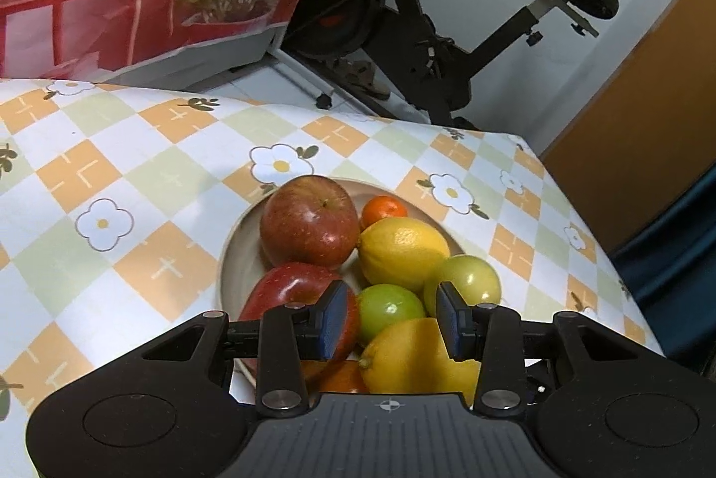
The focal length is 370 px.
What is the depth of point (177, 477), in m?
0.037
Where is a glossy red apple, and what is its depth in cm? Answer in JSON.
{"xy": [308, 221], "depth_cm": 20.7}
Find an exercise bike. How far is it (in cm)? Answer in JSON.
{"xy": [341, 16], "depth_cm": 112.2}
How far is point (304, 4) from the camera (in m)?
1.132
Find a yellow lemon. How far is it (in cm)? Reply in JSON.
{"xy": [402, 250], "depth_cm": 22.9}
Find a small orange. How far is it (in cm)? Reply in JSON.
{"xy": [391, 205], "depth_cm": 27.9}
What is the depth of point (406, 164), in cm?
38.4
